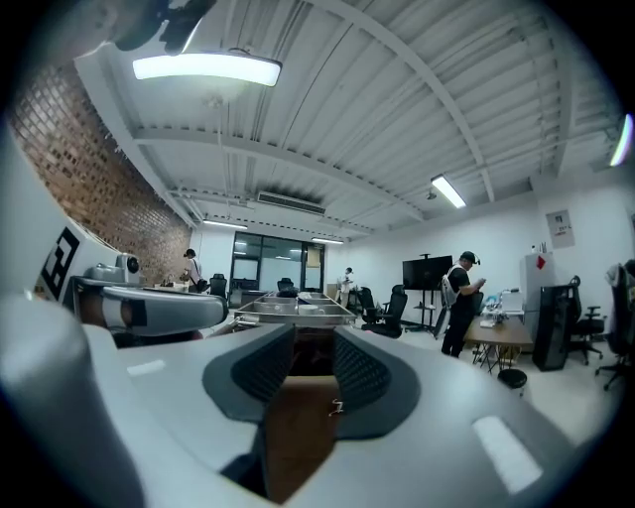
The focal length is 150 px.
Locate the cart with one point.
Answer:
[297, 311]

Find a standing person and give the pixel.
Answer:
(462, 298)

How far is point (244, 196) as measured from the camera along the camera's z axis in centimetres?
288.6
